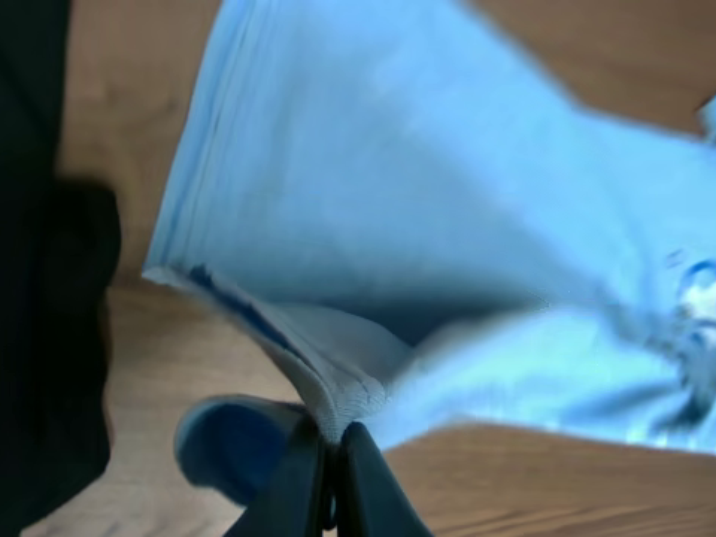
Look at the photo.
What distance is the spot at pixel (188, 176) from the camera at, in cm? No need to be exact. 30 cm
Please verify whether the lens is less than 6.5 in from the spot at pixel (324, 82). nope
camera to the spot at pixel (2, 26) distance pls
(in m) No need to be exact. 0.25 m
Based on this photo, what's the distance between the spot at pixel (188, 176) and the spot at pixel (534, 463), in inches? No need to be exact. 14 in
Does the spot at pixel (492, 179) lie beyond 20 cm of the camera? yep
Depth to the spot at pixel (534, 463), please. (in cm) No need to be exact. 42 cm
